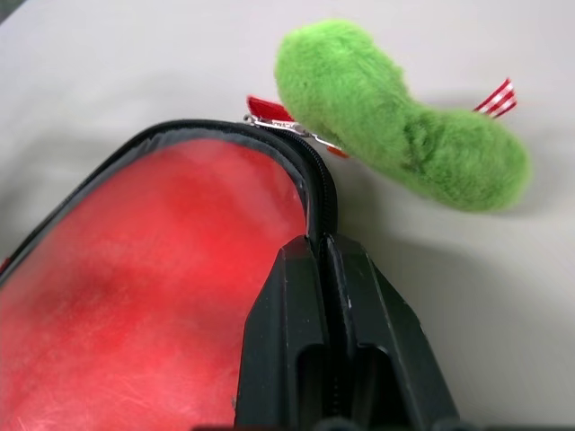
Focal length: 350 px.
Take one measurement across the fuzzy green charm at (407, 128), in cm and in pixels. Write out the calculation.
Physical span ≈ 8.4 cm
Edge pixels: (281, 43), (516, 201)
Apparent span = sqrt((516 - 281)^2 + (201 - 43)^2) = 283 px
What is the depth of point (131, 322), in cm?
11.2
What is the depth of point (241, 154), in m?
0.13
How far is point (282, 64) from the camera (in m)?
0.11
